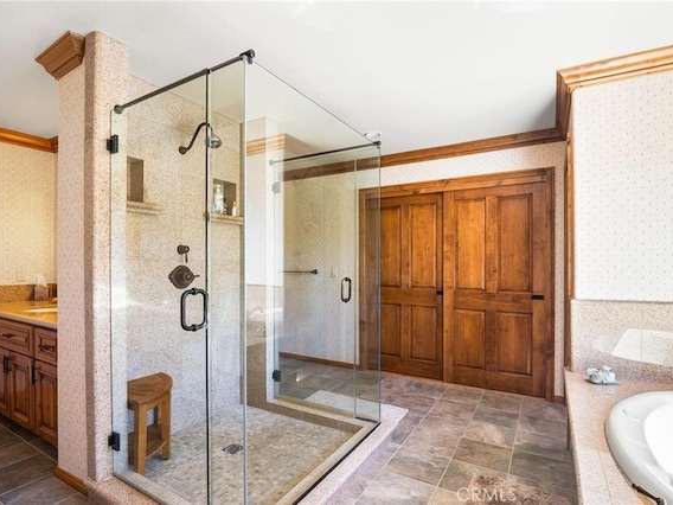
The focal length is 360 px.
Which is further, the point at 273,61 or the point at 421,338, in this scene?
the point at 421,338

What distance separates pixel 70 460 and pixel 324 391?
66.0 inches

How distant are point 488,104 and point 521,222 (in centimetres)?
125

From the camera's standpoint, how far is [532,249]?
3421 mm

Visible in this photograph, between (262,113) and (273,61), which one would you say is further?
(262,113)

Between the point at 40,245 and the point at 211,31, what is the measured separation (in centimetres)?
296

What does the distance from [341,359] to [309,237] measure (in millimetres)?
1122

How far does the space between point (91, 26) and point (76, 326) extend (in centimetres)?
154

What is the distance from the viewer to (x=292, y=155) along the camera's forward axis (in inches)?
120

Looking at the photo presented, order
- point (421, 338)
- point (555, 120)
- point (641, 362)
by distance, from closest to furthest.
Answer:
point (641, 362) < point (555, 120) < point (421, 338)

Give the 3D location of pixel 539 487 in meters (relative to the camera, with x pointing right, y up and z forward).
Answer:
(1.13, -1.31, 2.03)

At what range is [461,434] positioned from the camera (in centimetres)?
267

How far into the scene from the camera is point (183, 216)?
204 cm

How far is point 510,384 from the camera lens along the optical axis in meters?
3.51

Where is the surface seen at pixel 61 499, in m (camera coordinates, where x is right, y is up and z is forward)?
(-1.44, -1.29, 1.88)

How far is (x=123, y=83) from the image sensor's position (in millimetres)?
1991

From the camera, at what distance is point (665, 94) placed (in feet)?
6.98

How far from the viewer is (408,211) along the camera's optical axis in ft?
13.4

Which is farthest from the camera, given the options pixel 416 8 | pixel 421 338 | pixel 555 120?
pixel 421 338

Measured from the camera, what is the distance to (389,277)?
4207mm

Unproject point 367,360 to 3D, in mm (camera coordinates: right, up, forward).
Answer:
(271, -942, 3142)

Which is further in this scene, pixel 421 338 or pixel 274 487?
pixel 421 338

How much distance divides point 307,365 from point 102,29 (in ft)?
8.66
